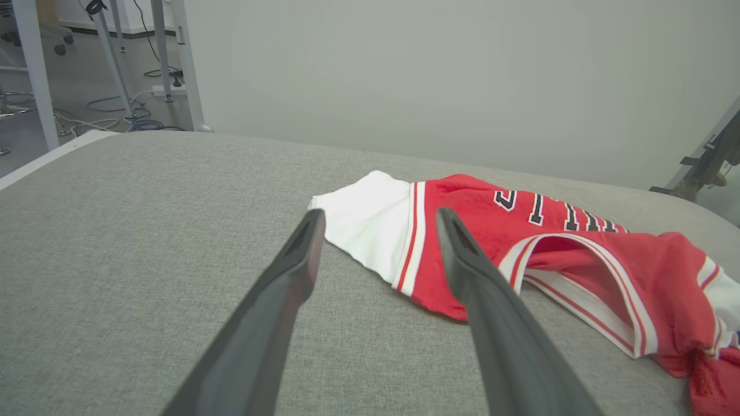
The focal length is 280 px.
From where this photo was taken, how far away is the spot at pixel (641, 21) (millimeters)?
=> Looks like 492 mm.
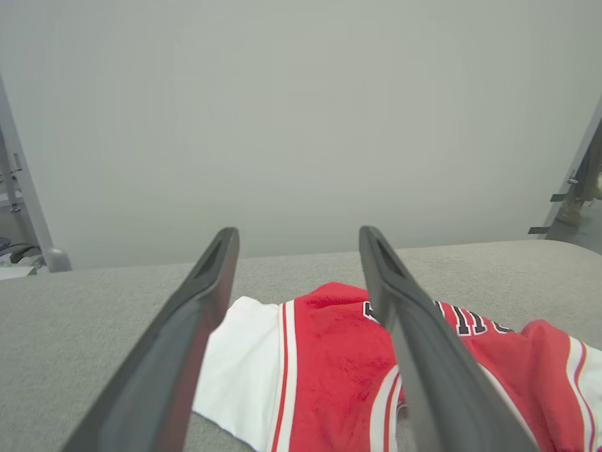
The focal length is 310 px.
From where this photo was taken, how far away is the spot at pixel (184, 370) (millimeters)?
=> Looks like 64 mm.
